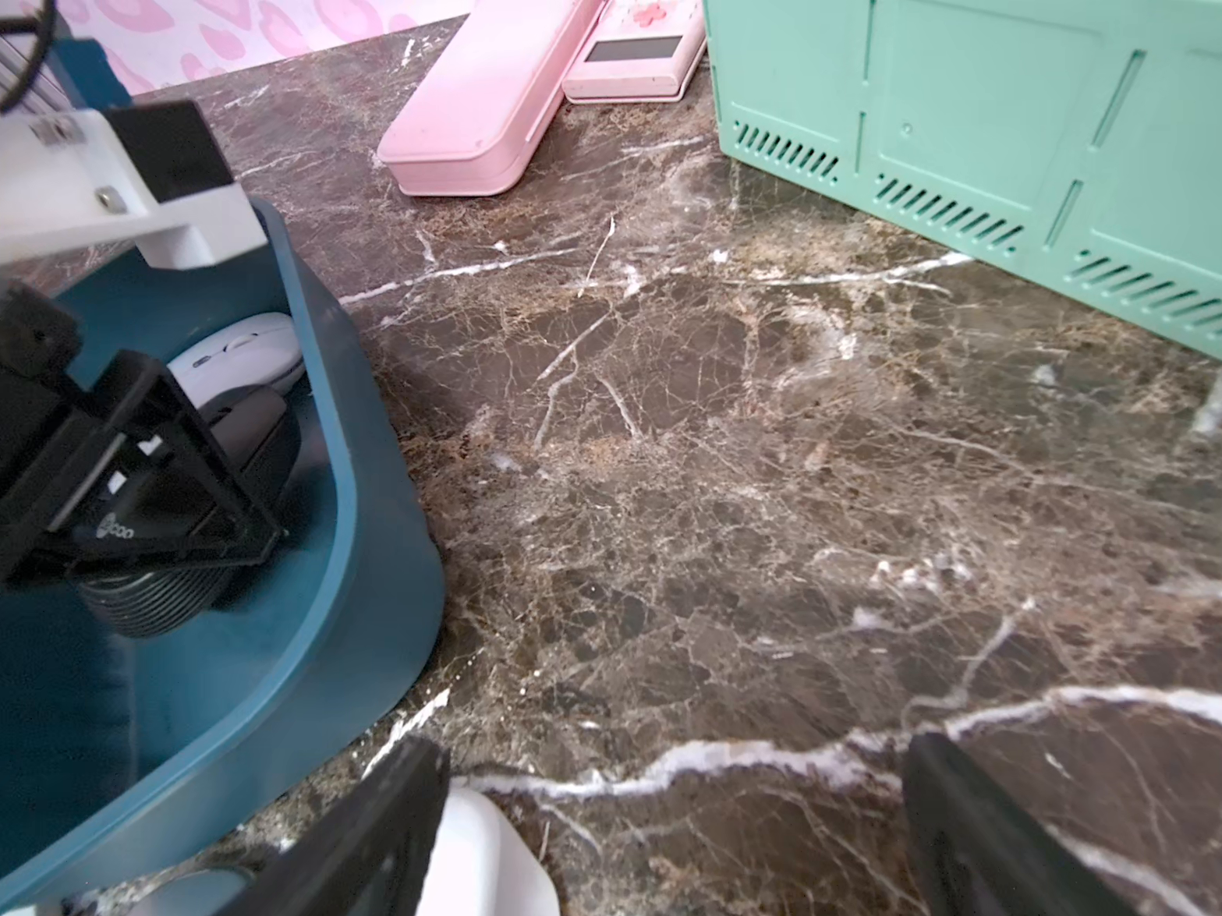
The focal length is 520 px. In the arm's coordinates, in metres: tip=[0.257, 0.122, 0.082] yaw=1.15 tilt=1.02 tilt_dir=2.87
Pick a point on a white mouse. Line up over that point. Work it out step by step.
White mouse: pixel (253, 352)
Where the gripper would land: (724, 783)
Gap right in the picture ≈ -0.219 m
Gap up in the picture ≈ 0.169 m
Picture right, in the arm's axes = (cos(yaw), sin(yaw)) = (cos(1.15), sin(1.15)) = (0.408, 0.913)
Picture up, in the arm's axes = (-sin(yaw), cos(yaw)) = (-0.913, 0.408)
Move = gap right × picture right + gap up × picture up = -0.219 × (0.408, 0.913) + 0.169 × (-0.913, 0.408) = (-0.244, -0.131) m
Goal = tip + move = (0.257, 0.122) + (-0.244, -0.131) = (0.013, -0.009) m
Length of the move = √((-0.244)² + (-0.131)²) = 0.277 m
Lined up already (within 0.02 m)? 0.277 ≥ 0.02, so no
